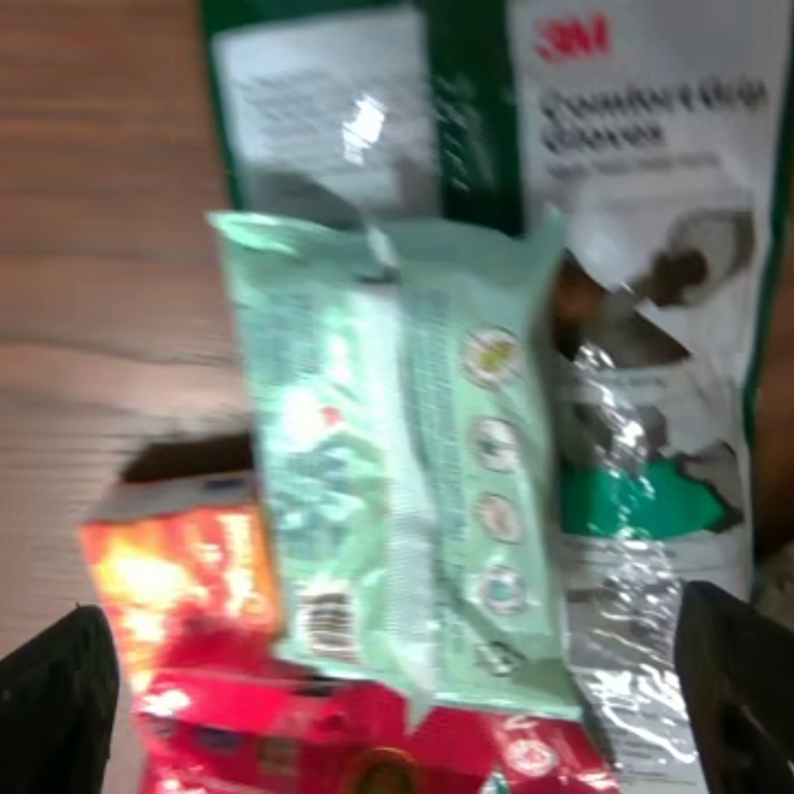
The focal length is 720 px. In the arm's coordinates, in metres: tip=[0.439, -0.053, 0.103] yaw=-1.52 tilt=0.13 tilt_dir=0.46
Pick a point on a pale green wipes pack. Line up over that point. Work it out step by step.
Pale green wipes pack: at (391, 312)
Going straight down, the gripper lands at: (395, 448)
Gap right in the picture ≈ -0.001 m
Gap up in the picture ≈ 0.032 m
Picture right, in the arm's axes = (cos(yaw), sin(yaw)) = (cos(-1.52), sin(-1.52)) = (0.051, -0.999)
Picture up, in the arm's axes = (-sin(yaw), cos(yaw)) = (0.999, 0.051)
Move = gap right * picture right + gap up * picture up = -0.001 * (0.051, -0.999) + 0.032 * (0.999, 0.051) = (0.032, 0.003) m
New position = tip + move = (0.439, -0.053) + (0.032, 0.003) = (0.471, -0.050) m
Length of the move = sqrt(0.032^2 + 0.003^2) = 0.032 m
Already lined up (within 0.02 m)? 0.032 >= 0.02, so no
